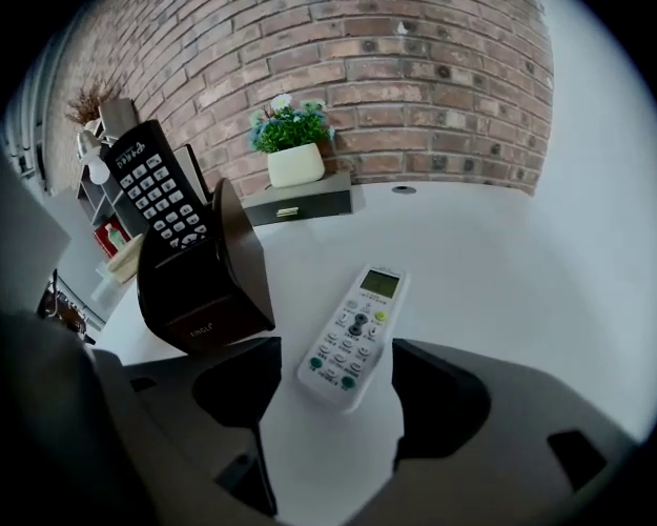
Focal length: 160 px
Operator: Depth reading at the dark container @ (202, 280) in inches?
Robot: 4.7 in.
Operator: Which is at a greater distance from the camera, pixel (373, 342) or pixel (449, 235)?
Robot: Pixel (449, 235).
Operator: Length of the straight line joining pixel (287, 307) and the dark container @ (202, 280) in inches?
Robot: 3.4 in.
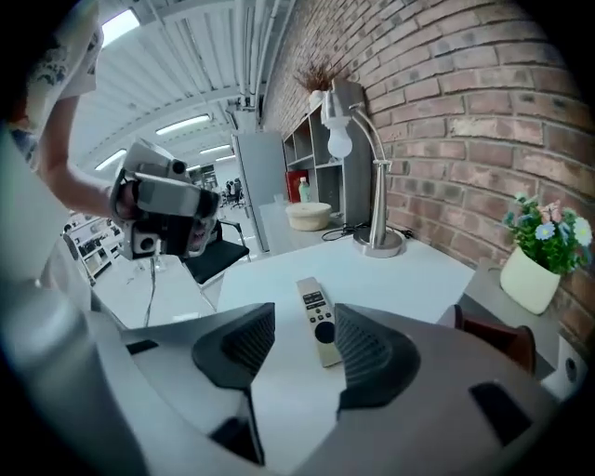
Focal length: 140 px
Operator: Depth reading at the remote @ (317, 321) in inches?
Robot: 8.1 in.
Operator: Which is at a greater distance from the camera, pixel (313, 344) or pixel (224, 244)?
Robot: Pixel (224, 244).
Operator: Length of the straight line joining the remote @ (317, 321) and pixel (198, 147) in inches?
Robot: 225.6 in.
